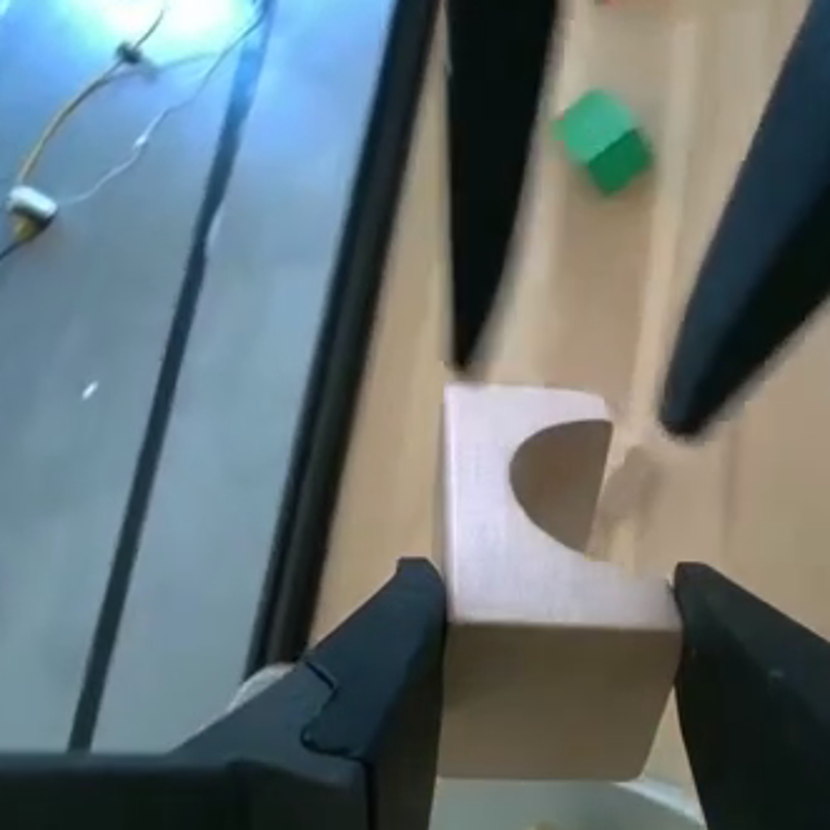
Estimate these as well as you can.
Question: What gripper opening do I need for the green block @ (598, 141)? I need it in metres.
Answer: 0.036 m

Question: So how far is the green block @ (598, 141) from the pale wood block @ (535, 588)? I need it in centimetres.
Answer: 31.8 cm

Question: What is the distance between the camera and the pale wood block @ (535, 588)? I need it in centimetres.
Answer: 10.6 cm

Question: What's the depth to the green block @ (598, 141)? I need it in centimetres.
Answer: 37.5 cm

